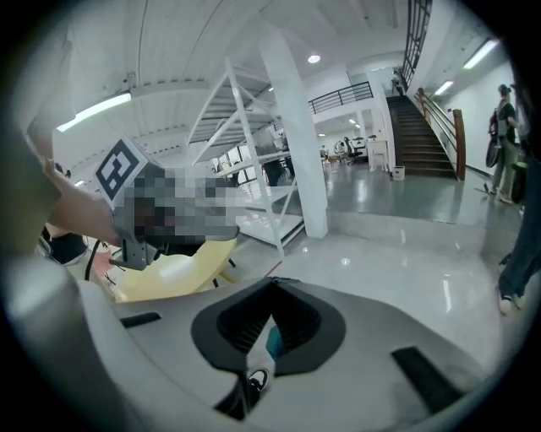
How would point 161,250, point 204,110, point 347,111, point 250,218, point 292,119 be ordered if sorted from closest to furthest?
1. point 161,250
2. point 292,119
3. point 204,110
4. point 250,218
5. point 347,111

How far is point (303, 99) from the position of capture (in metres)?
1.012

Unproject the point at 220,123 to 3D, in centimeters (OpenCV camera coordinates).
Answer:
(-66.0, -112.9, 137.5)

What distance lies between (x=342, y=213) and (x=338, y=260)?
517 mm

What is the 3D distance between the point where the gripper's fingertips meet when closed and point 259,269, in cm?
129.4

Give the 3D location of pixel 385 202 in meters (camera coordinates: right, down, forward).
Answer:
(1.298, -0.101, 1.180)

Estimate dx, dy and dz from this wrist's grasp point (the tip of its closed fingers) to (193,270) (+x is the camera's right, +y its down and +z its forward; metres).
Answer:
(-0.240, 0.132, 0.236)

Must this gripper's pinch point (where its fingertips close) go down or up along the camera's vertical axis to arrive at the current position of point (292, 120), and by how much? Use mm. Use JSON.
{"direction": "up", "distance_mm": 939}

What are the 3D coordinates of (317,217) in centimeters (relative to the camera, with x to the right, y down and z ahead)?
(52.5, 6.4, 142.1)

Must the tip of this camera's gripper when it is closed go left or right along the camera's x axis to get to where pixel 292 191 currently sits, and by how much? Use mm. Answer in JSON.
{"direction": "right", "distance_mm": 228}

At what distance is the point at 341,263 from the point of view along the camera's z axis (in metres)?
1.033

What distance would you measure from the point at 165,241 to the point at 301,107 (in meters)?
1.428

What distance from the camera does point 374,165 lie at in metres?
2.700

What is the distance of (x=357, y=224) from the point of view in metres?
1.223

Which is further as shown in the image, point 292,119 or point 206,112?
point 206,112

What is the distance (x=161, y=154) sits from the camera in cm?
376.1

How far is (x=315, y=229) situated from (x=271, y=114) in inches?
52.93

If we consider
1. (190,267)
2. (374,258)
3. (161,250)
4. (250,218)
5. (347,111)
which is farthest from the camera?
(347,111)

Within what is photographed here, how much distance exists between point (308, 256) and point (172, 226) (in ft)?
4.322

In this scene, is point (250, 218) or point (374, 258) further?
point (250, 218)

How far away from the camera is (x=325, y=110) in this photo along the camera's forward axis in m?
5.000

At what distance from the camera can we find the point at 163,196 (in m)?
0.121

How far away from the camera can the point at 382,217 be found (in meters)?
1.002

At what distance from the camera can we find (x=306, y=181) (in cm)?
128.9

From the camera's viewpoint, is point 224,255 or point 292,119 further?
point 292,119

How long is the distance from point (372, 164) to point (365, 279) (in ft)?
10.569

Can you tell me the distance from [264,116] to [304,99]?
17.97 inches
